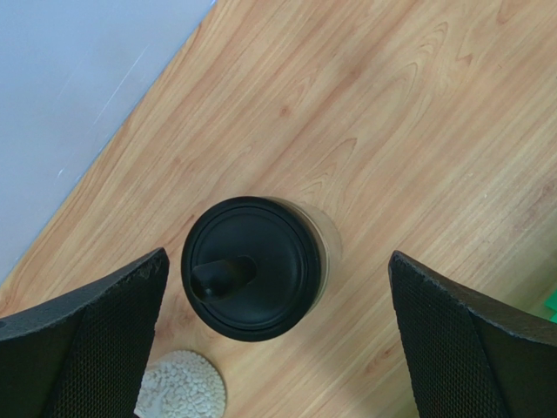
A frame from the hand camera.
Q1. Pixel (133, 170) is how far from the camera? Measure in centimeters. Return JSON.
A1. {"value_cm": 29.6}

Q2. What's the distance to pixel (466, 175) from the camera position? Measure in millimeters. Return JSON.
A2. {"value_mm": 240}

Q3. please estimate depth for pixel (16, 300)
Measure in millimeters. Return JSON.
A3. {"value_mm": 319}

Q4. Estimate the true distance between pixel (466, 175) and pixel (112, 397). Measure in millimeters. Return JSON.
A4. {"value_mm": 229}

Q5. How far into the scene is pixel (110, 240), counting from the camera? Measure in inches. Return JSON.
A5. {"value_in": 11.8}

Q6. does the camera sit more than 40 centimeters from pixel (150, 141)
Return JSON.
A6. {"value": false}

